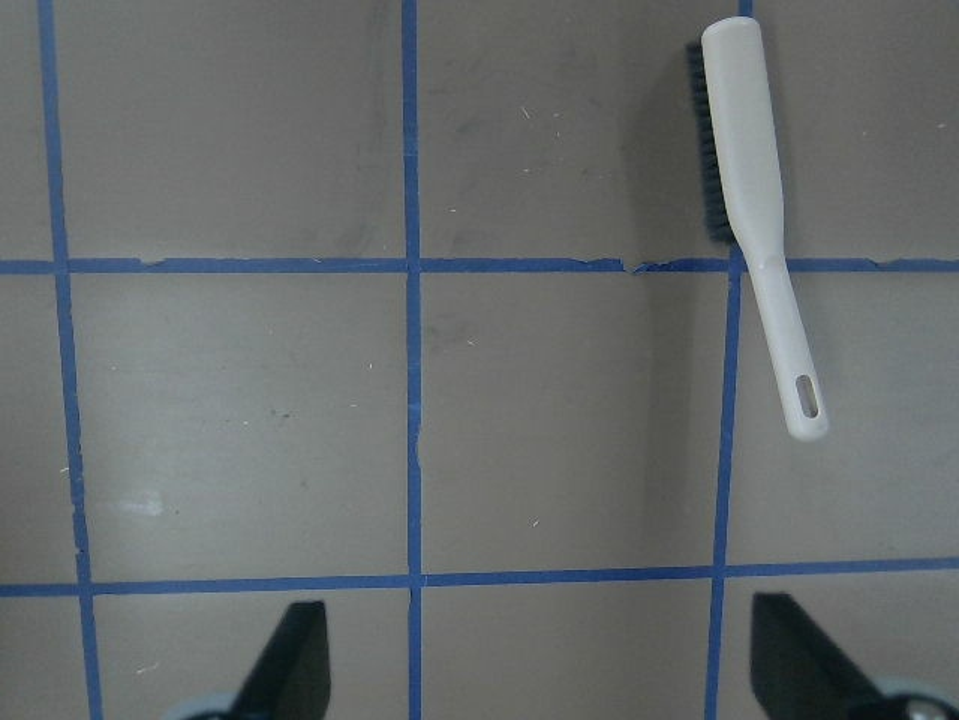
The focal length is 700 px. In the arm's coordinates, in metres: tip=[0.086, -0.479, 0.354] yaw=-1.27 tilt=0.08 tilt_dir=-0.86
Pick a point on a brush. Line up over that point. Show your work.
Brush: pixel (727, 63)
Spot straight below the gripper: (468, 406)
Error right in the picture: about 0.170 m
Error up in the picture: about 0.227 m
Picture right, in the arm's axes = (cos(yaw), sin(yaw)) = (cos(-1.27), sin(-1.27)) = (0.296, -0.955)
Picture up, in the arm's axes = (-sin(yaw), cos(yaw)) = (0.955, 0.296)
Move = error right * picture right + error up * picture up = 0.170 * (0.296, -0.955) + 0.227 * (0.955, 0.296) = (0.267, -0.095) m
Goal = tip + move = (0.086, -0.479) + (0.267, -0.095) = (0.353, -0.574) m
Distance to move = sqrt(0.267^2 + (-0.095)^2) = 0.283 m
Lined up before moving (within 0.02 m)? 0.283 >= 0.02, so no
